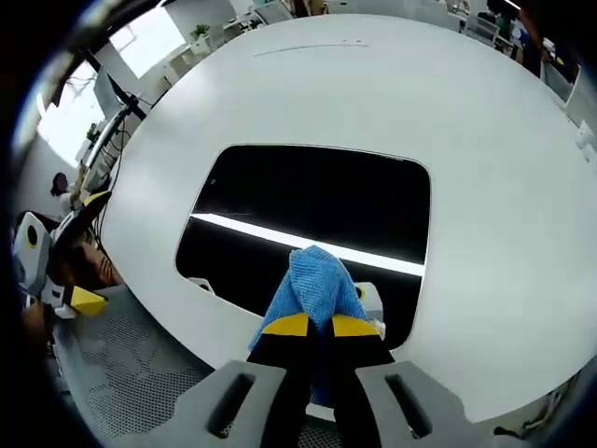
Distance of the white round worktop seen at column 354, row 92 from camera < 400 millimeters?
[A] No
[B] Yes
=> B
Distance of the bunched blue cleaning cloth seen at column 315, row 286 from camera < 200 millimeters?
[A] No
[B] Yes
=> B
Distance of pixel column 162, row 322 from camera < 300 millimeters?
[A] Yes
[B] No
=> A
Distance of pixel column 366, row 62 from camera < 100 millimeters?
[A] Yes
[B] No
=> B
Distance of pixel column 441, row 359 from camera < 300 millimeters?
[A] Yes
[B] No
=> A
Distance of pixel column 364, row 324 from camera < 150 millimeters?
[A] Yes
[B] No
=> A
